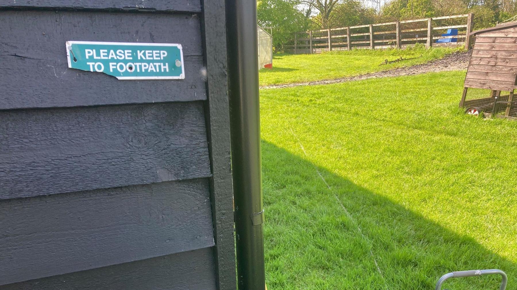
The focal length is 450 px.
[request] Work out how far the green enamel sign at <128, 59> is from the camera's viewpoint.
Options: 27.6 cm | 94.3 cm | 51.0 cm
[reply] 94.3 cm
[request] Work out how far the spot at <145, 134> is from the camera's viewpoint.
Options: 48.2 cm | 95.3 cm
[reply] 95.3 cm
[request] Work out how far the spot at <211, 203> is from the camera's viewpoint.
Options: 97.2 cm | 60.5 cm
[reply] 97.2 cm
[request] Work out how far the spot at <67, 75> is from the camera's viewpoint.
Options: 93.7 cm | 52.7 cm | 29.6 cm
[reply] 93.7 cm
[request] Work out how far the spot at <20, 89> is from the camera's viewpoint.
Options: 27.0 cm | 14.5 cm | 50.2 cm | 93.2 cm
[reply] 93.2 cm
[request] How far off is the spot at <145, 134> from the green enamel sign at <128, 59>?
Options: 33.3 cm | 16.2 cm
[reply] 16.2 cm
